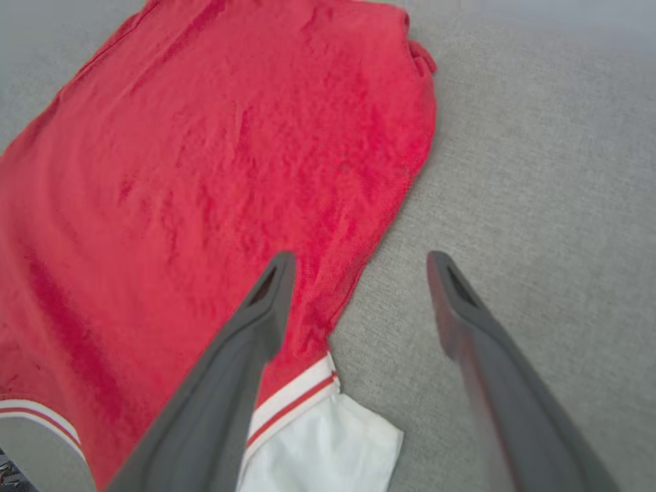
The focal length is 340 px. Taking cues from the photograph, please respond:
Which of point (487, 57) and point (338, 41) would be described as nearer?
point (487, 57)

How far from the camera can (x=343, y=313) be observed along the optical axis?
20.2 cm

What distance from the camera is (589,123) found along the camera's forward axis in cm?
21.1

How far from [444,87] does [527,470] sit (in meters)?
0.251

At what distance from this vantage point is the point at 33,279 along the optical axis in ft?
0.866

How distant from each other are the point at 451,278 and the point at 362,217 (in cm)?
12.5

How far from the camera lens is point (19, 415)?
0.242m

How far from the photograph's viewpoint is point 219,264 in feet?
0.743

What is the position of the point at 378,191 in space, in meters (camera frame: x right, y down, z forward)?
(0.034, -0.036, 0.218)

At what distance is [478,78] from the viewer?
0.780 feet

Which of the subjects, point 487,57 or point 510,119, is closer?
point 510,119

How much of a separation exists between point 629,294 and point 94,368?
0.339m

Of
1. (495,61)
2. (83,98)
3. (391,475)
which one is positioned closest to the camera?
(391,475)

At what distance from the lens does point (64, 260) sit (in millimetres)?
261

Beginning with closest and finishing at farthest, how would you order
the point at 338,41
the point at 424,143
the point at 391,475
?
the point at 391,475 < the point at 424,143 < the point at 338,41

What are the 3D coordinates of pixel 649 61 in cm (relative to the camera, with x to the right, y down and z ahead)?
(24.9, -14.4, 22.5)

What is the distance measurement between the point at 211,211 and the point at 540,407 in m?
0.225

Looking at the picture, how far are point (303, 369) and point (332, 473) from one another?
0.184 feet

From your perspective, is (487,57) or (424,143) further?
(487,57)

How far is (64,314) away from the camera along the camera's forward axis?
24.9 centimetres

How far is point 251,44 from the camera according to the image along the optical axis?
0.950ft

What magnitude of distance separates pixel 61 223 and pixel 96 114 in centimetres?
10.0

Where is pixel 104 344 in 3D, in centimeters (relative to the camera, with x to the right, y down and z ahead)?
(-15.1, 6.7, 23.5)
